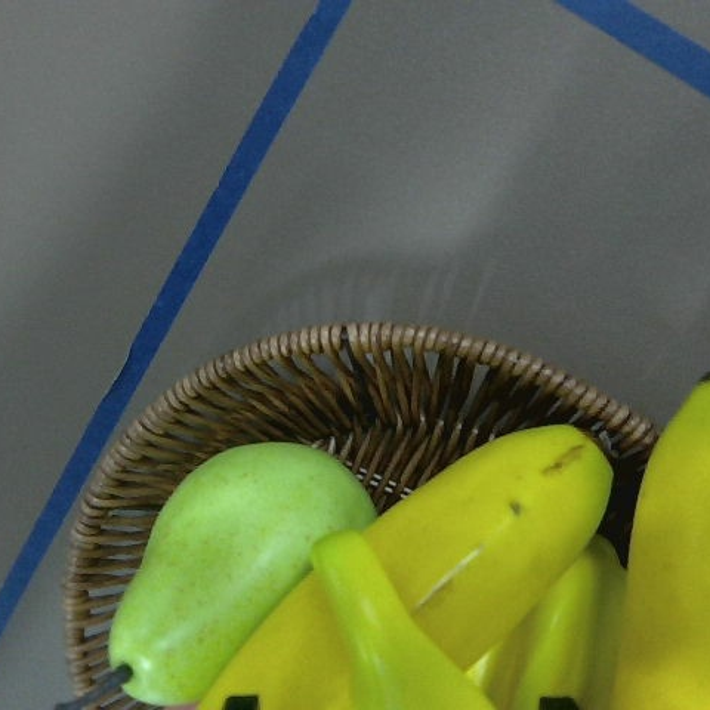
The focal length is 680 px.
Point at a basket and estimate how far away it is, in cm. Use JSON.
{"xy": [391, 398], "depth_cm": 22.3}
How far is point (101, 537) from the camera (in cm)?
23.8
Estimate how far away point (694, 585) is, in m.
0.148
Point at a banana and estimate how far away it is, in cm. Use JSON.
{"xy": [479, 540], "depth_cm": 16.3}
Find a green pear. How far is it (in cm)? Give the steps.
Pixel: (237, 531)
Edge pixels: (115, 667), (324, 452)
Apparent size = √((324 - 115)² + (667 - 452)²) = 300 px
Physical size ≈ 8.1 cm
Distance from the camera = focal length × physical size / apparent size = 680 × 8.1 / 300 = 18.4 cm
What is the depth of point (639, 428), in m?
0.182
